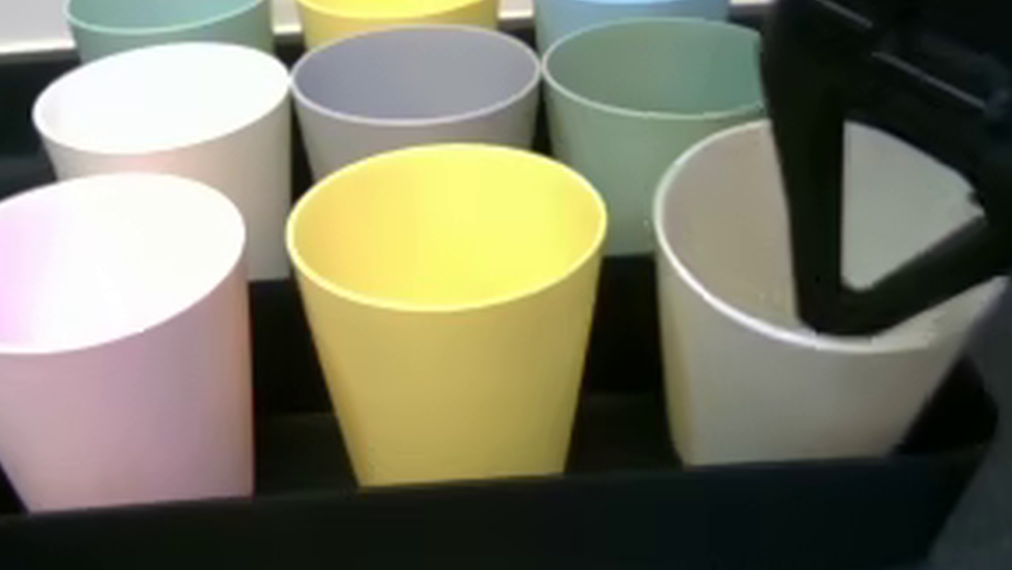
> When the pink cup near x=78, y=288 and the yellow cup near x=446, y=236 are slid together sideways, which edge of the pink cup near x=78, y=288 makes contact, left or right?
Right.
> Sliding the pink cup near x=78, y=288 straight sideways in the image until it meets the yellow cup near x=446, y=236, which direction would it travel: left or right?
Right.
